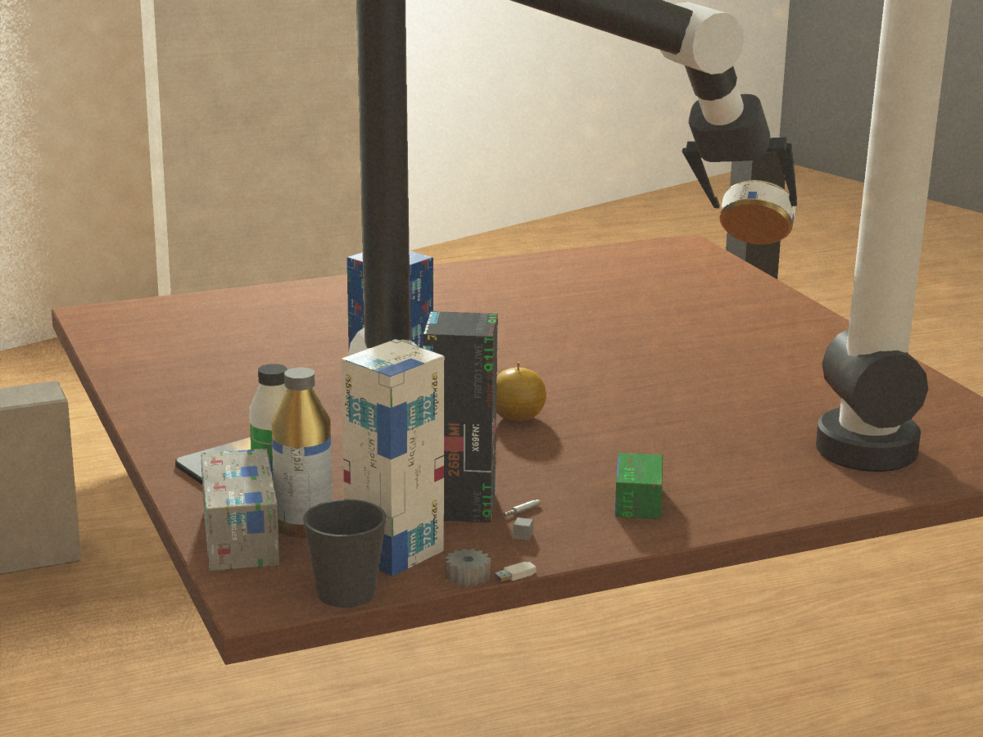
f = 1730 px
The point at (257, 547) from the box at (639, 486), distance? In feet, please.
~1.3 ft
Give the depth of the box at (639, 486) relative to the camera. In feet, please.
~5.9 ft
How far away from the viewer does the cup at (345, 549) sit? In feet, please.
~5.2 ft
How far would I have to move to get from the point at (784, 707) to the cup at (345, 549) in a straight line? In feet, please.
~4.3 ft
Work out how far the point at (337, 355) is from the USB stick at (516, 571). In feet, please.
~2.1 ft
